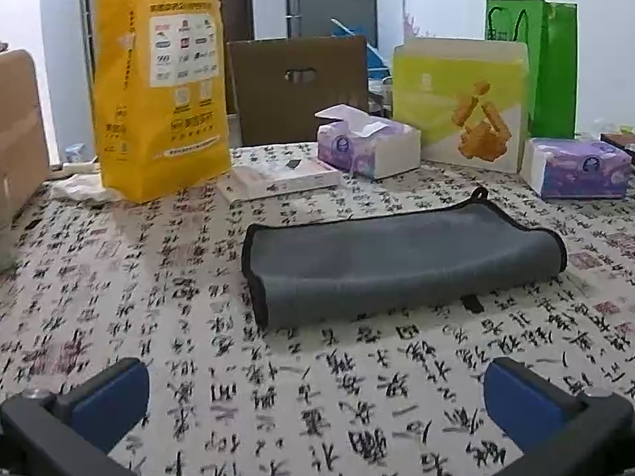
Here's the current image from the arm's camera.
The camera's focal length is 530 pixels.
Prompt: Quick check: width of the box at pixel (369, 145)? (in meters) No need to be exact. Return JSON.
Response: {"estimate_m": 0.09}

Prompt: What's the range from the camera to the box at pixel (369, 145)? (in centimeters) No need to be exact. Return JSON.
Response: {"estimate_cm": 74}

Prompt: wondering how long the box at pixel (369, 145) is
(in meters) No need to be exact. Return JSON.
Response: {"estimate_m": 0.17}

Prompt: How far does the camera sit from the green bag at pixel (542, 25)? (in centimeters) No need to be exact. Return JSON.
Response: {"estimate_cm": 74}

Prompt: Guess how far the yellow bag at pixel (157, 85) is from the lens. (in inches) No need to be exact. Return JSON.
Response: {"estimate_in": 26}

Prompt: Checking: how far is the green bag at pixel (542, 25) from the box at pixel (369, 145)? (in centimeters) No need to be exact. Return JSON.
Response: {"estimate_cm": 35}

